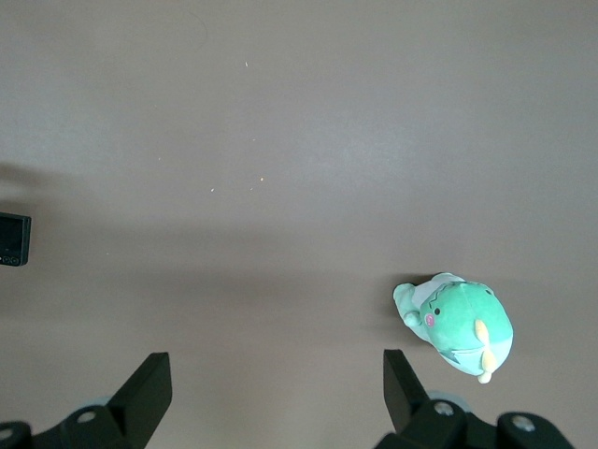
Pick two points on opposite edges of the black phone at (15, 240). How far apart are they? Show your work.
True size ≈ 8.6 cm
Opposite edges: (15, 214), (15, 266)
Size in the image = 266 - 214 = 52 px
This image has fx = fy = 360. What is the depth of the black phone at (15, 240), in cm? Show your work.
Distance = focal length × true size / size in the image = 360 × 8.6 / 52 = 59.5 cm
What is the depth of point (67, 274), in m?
0.60
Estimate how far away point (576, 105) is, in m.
0.56
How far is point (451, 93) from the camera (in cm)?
56.0
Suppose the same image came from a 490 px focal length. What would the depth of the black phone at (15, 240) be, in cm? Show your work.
Distance = focal length × true size / size in the image = 490 × 8.6 / 52 = 81.0 cm
